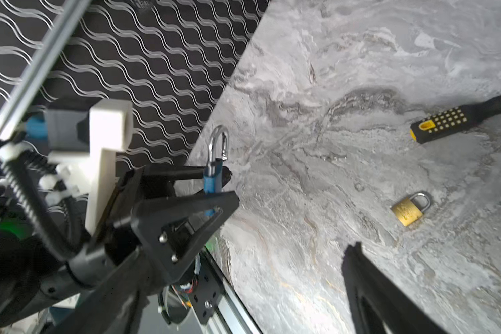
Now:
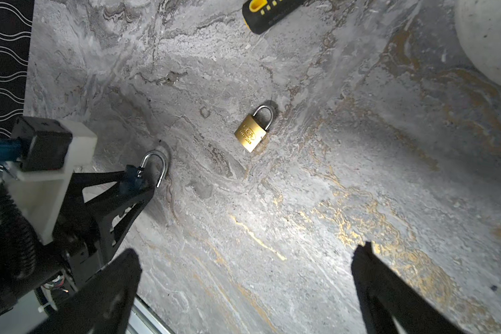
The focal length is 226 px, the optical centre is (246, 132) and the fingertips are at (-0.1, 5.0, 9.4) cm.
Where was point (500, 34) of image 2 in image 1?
out of view
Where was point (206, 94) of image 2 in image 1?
[362, 174]
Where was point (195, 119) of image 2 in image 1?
[348, 190]
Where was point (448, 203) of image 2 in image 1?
out of view
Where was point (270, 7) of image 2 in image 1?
[437, 129]
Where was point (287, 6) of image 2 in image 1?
[449, 131]
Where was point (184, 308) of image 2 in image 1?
out of view
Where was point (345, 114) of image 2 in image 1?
out of view
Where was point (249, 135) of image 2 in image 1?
[406, 212]
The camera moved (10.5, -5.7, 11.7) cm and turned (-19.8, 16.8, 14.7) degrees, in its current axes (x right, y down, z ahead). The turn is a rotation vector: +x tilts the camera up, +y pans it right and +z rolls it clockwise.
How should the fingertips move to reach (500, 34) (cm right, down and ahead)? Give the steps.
Same point in image 1: out of view, so can't triangulate
Depth by eye ≈ 12.8 cm
Right of the camera ≈ 14.5 cm
Down from the camera ≈ -5.2 cm
Offset = (right, down, depth) − fingertips = (14.5, -5.2, 12.8) − (-0.1, 5.0, 9.4) = (14.6, -10.2, 3.4) cm
Between the fingers? no
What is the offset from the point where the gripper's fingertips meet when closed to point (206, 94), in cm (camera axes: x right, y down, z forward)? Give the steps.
Same point in image 1: (362, 174)
Lens distortion: small
With the camera's turn undone = (362, 174) rotated by (19.8, -16.8, -14.7) degrees = (285, 75)
Disparity in x = 285 − 206 = 79 px
Pixels from centre = 285 − 246 = 39 px
Depth = (focal length × move right − pixels from centre × move ahead) / disparity = (226 × 10.5 − 39 × 11.7) / 79 = (2373 − 456.3) / 79 = 1916.7 / 79 = 24.3 cm
Right of the camera ≈ -4.3 cm
Down from the camera ≈ -3.8 cm
Offset = (right, down, depth) − fingertips = (-4.3, -3.8, 24.3) − (-0.1, 5.0, 9.4) = (-4.2, -8.8, 14.9) cm
Between the fingers? no
